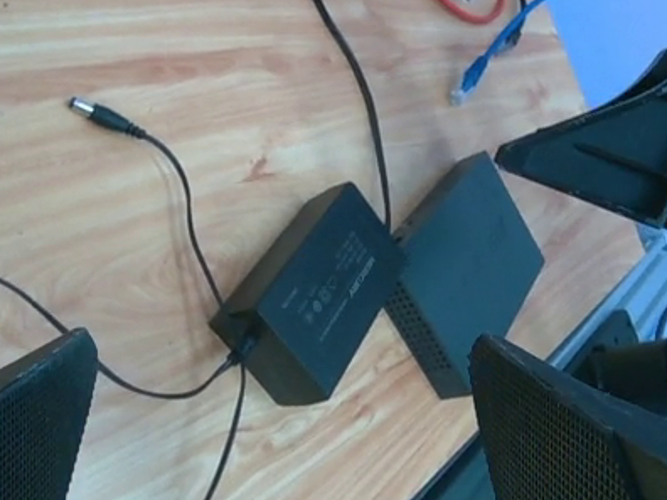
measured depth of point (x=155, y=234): 11.7in.
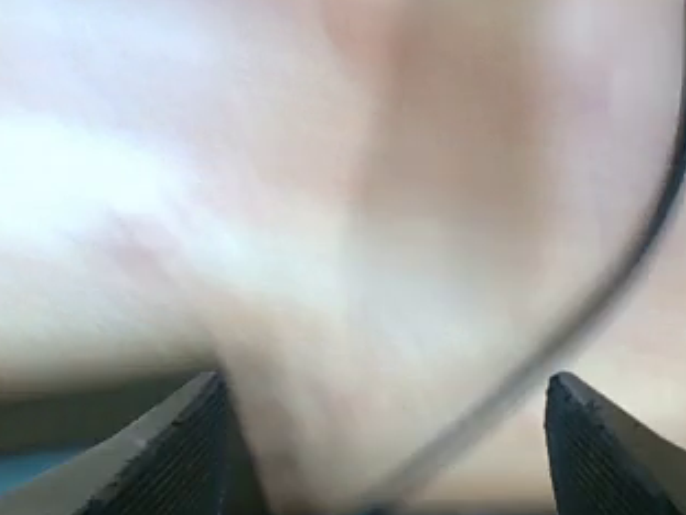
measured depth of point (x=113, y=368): 8.8in.
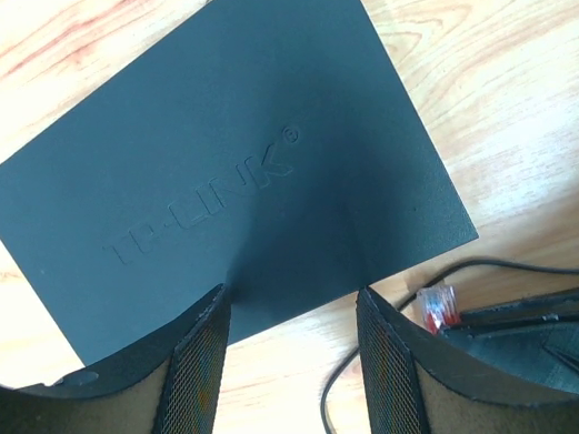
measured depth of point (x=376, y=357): 4.4in.
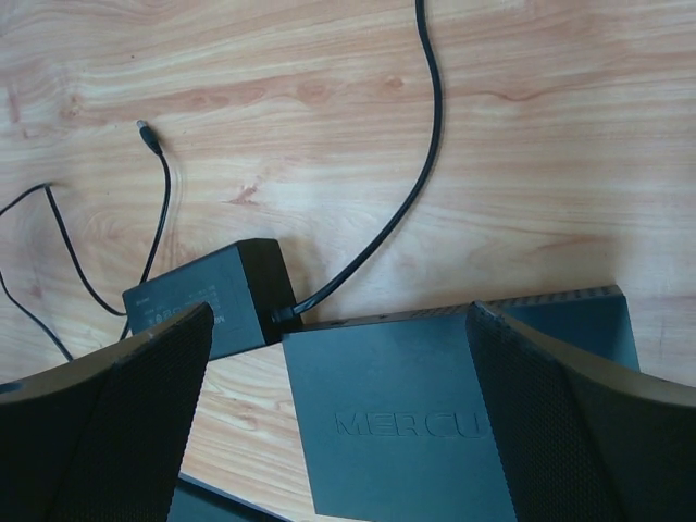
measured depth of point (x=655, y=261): 6.6in.
